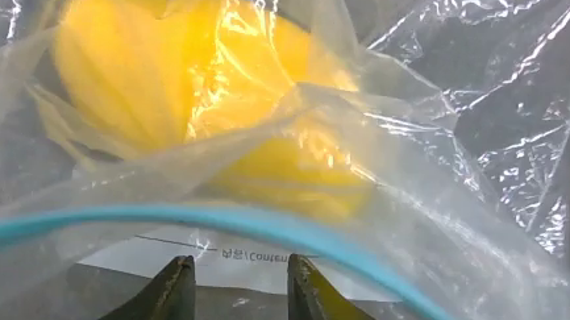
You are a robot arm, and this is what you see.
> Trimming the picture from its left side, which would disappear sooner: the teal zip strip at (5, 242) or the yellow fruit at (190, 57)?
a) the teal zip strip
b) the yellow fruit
a) the teal zip strip
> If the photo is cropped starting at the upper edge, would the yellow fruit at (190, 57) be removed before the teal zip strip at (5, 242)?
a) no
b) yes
b) yes
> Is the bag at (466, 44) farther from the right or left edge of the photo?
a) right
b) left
b) left
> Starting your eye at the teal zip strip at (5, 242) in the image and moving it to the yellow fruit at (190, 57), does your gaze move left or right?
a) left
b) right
b) right
